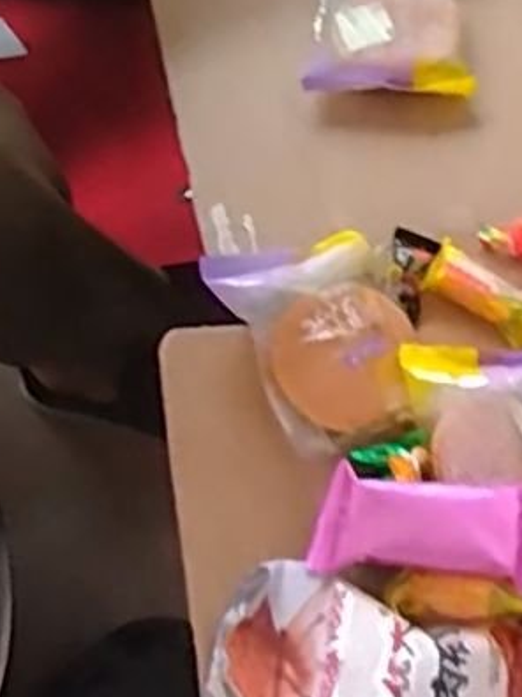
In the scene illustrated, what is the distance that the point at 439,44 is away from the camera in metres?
0.551

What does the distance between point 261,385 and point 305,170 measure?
144 mm

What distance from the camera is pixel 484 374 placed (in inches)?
18.32

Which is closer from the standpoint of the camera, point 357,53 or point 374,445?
point 374,445

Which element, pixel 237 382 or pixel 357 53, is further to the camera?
pixel 357 53

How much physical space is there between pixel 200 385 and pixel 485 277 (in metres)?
0.156

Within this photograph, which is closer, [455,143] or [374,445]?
[374,445]

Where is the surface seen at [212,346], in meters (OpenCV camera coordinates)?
(-0.022, -0.002, 0.473)

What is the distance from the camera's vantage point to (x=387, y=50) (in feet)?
1.800

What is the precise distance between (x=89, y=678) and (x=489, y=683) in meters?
0.199

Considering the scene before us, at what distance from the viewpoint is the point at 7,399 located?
105.2cm

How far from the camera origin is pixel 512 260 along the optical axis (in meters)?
0.516

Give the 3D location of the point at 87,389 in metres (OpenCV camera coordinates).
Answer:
(-0.156, 0.033, 0.948)

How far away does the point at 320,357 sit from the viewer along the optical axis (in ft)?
1.470

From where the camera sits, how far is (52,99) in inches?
40.16

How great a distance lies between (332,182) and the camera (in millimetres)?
556

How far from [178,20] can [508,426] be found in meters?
0.334

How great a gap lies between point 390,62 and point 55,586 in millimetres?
672

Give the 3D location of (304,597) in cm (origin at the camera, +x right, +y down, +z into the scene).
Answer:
(1.9, 10.0, 42.9)

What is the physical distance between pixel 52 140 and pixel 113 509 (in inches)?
14.85

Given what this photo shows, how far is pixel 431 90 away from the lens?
546mm
